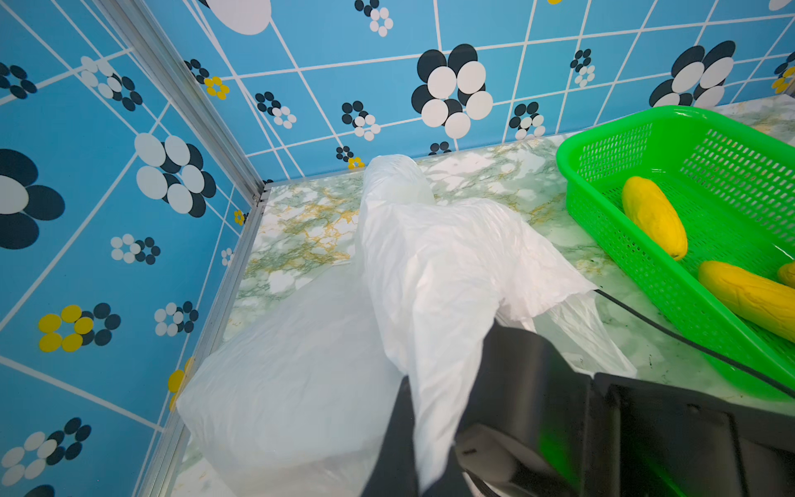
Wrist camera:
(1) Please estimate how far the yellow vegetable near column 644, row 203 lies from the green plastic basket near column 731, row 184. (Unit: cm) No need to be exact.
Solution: 16 cm
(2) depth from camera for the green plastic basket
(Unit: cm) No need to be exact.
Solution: 41 cm
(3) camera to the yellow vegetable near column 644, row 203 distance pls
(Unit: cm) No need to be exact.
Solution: 38 cm
